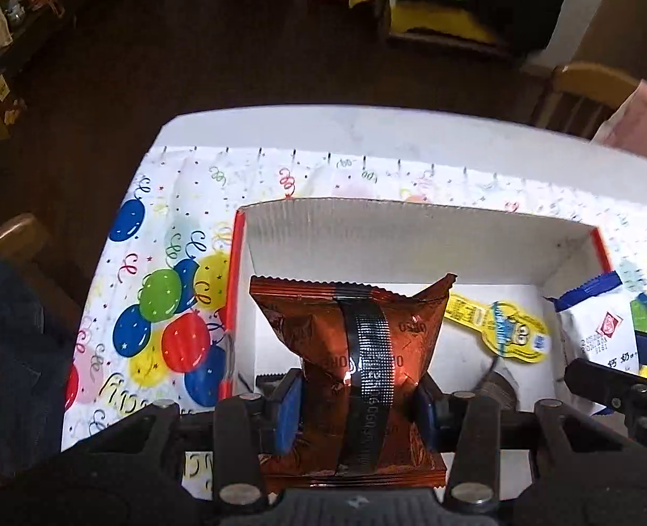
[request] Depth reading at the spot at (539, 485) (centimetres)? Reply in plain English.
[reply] About 5.2 cm from the camera.
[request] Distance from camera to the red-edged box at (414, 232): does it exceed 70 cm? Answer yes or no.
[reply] no
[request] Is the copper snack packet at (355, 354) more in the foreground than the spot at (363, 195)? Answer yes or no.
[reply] yes
